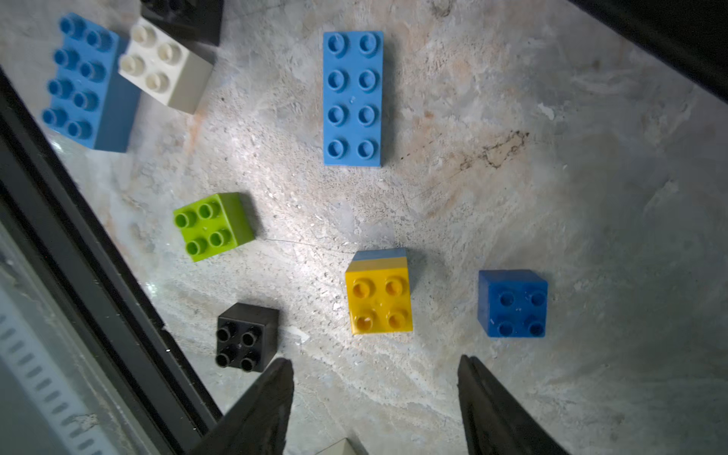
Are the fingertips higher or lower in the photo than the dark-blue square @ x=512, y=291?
lower

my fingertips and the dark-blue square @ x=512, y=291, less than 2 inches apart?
nope

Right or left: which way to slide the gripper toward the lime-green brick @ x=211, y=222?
left

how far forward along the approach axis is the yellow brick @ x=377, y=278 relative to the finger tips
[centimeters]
4.4

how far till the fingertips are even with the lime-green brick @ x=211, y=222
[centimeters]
7.1

